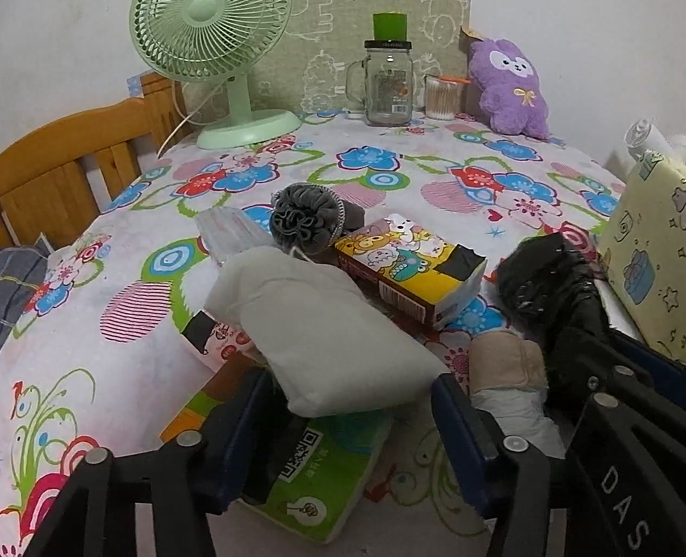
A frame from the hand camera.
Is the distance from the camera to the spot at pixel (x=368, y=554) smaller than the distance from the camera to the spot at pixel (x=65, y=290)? Yes
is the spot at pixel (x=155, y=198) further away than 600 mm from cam No
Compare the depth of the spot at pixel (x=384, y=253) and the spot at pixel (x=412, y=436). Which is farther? The spot at pixel (x=384, y=253) is more distant.
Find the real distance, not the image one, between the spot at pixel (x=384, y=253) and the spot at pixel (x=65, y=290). My estimate is 260 mm.
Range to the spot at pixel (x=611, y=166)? Close to 648 mm.
